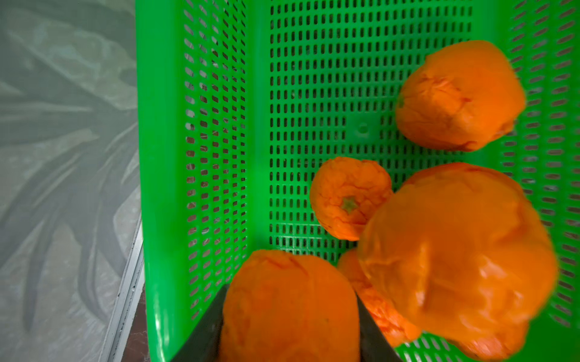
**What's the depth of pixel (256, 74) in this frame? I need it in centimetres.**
About 18.8 centimetres.

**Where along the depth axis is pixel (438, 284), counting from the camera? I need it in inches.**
About 3.2 inches.

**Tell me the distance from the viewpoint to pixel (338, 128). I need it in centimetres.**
About 18.2 centimetres.

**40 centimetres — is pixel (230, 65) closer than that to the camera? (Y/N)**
Y.

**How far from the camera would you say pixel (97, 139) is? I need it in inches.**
About 7.5 inches.

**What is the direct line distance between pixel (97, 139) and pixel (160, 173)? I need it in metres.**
About 0.144 metres.

